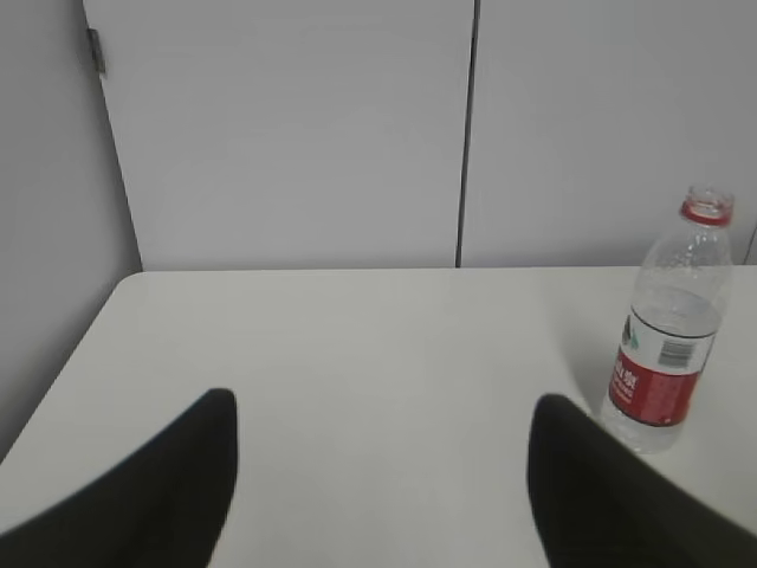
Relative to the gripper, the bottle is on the right.
